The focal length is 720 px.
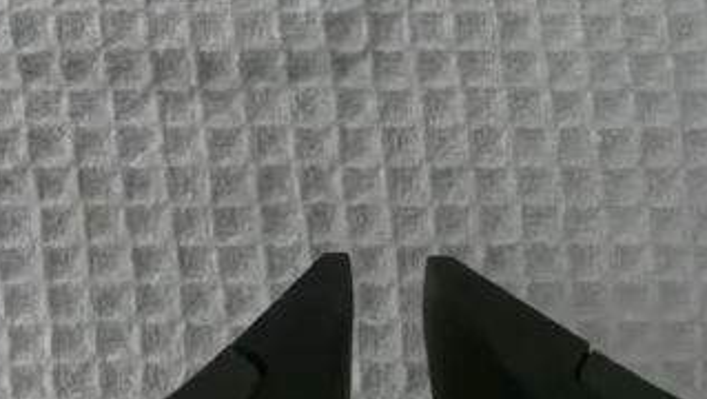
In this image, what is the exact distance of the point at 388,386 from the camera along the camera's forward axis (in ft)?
0.411

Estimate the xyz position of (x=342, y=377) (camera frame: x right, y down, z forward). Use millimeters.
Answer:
(-1, 20, 81)

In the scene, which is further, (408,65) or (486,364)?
(408,65)

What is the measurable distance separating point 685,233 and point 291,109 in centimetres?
7.3

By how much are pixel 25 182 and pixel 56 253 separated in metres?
0.013

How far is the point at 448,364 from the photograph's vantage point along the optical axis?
0.296ft

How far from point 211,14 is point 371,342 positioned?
2.50 inches

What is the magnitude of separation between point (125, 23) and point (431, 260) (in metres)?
0.067

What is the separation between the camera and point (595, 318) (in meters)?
0.127

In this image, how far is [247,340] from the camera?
0.077 metres

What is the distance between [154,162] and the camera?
0.123m

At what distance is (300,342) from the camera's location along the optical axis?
7.6 centimetres

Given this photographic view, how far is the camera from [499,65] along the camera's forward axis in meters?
0.126

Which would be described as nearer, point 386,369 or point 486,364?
point 486,364

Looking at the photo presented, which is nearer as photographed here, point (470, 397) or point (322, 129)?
point (470, 397)

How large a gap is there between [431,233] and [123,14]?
0.216 ft

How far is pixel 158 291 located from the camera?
0.124 meters

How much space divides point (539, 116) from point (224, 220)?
5.8cm

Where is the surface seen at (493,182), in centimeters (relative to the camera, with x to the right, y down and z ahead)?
(2.4, -0.3, 12.6)

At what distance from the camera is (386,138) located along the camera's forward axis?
125 millimetres

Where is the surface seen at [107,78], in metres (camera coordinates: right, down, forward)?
(-0.043, -0.021, 0.123)
